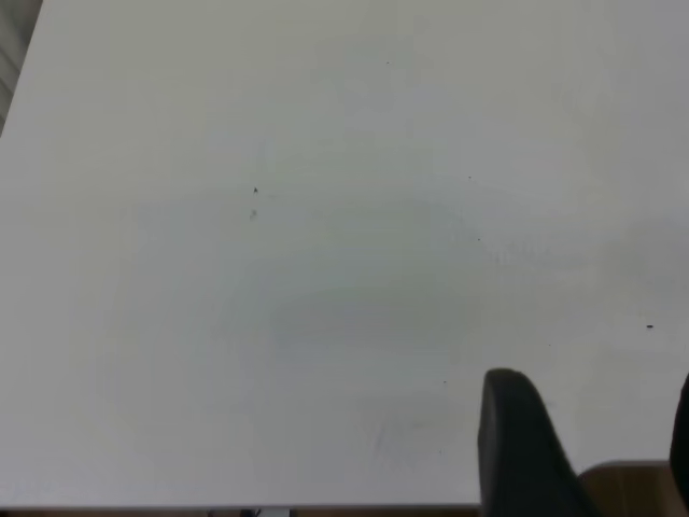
The camera sees the surface at column 329, row 459 at a depth of 35.4 centimeters.
The camera sees the surface at column 79, row 336 at a depth of 39.2 centimeters.
The camera sees the surface at column 483, row 58 at a depth of 48.4 centimeters.
The camera sees the surface at column 341, row 210 at a depth of 43.1 centimeters.
